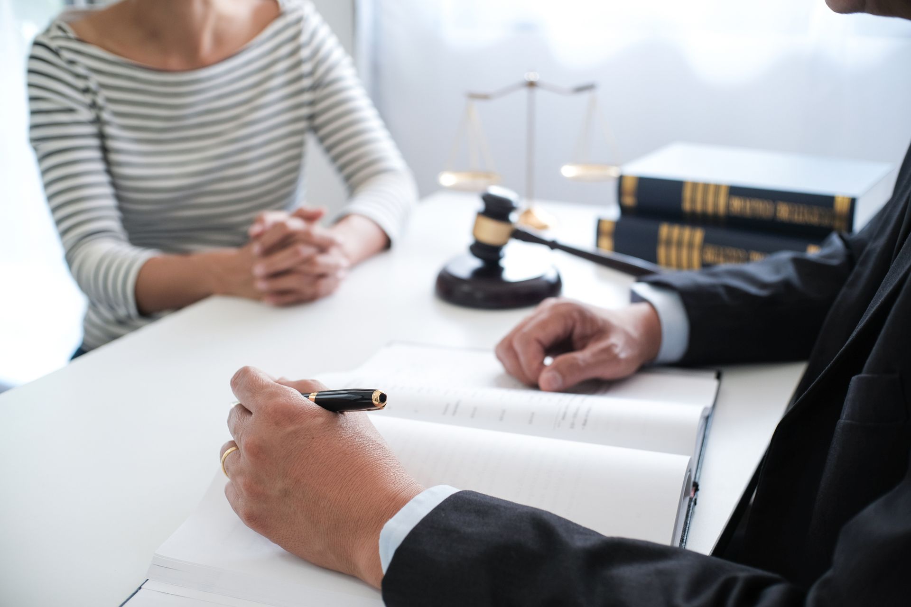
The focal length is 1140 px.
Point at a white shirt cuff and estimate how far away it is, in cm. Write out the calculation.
Pixel: (409, 519)
Opposite edges: (380, 564), (442, 485)
Size in pixels = sqrt((442 - 380)**2 + (564 - 485)**2) = 100 px
Physical size ~ 5.3 cm
Depth = focal length * physical size / size in pixels = 1140 * 5.3 / 100 = 60.4 cm
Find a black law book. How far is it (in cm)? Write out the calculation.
Pixel: (754, 189)
Opposite edges: (620, 181), (888, 195)
Size in pixels = sqrt((888 - 620)**2 + (195 - 181)**2) = 268 px
Physical size ~ 24.4 cm
Depth = focal length * physical size / size in pixels = 1140 * 24.4 / 268 = 103.8 cm
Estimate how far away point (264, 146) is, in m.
1.25
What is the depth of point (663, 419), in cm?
71.8
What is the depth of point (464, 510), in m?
0.61
